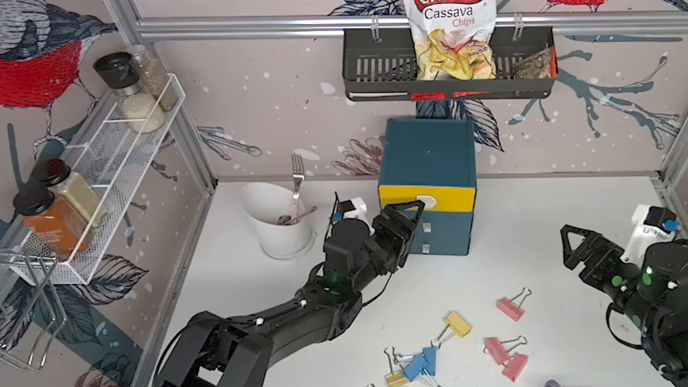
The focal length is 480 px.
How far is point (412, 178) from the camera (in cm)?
92.7
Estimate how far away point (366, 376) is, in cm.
89.4
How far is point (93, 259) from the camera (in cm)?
69.0
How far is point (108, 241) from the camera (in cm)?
71.1
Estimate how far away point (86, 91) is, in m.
0.845
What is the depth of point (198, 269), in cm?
106.5
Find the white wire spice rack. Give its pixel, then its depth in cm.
(116, 154), 83.9 cm
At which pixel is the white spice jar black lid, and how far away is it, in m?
(120, 72), 0.786 m
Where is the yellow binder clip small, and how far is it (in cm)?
(395, 377), 89.5 cm
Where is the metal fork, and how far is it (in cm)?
(298, 160), 103.4 cm
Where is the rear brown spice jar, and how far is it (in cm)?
(153, 76), 86.1 cm
